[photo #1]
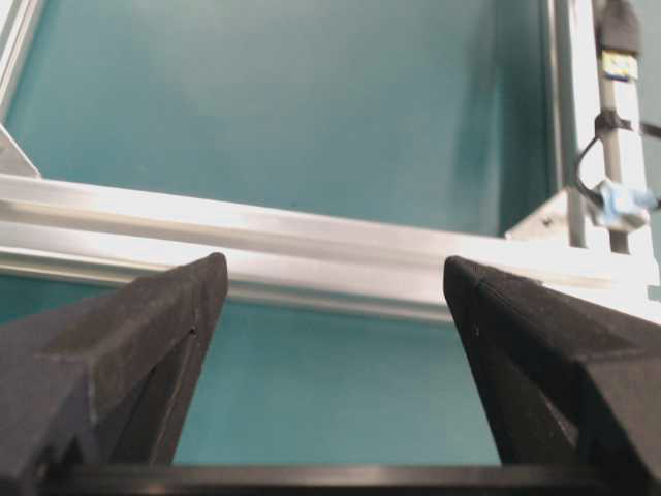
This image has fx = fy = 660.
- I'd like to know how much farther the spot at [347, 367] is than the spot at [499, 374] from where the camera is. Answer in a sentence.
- The spot at [347, 367] sits 4.9 in further back.
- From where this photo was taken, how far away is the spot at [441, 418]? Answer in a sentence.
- It's 10.1 in away.
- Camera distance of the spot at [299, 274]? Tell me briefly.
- Estimated at 9.4 in.
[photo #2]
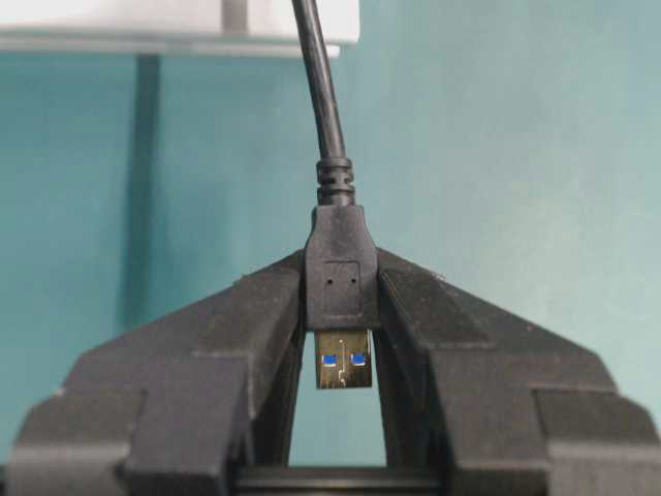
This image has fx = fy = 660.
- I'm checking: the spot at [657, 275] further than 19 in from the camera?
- No.
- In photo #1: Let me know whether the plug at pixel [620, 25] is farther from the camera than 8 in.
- Yes.
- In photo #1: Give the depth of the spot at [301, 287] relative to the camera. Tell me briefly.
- Maybe 9.4 in.
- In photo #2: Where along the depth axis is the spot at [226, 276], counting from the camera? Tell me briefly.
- Depth: 8.0 in.
